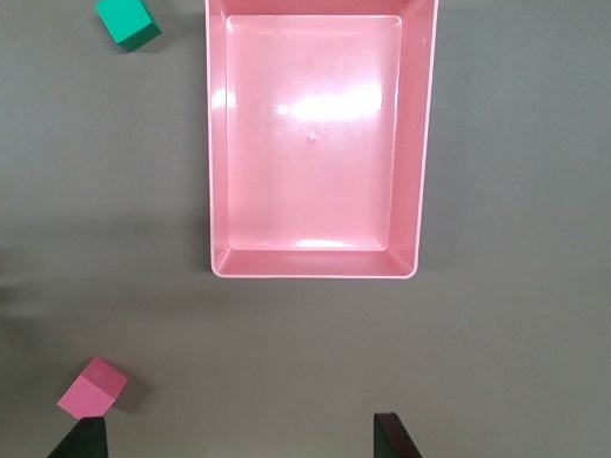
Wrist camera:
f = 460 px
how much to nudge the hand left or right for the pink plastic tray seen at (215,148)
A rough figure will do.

I'd say 5cm left.

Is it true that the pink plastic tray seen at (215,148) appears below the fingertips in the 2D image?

No.

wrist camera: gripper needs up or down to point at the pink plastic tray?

Nudge it up.

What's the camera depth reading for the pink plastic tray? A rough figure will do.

Close to 53cm.

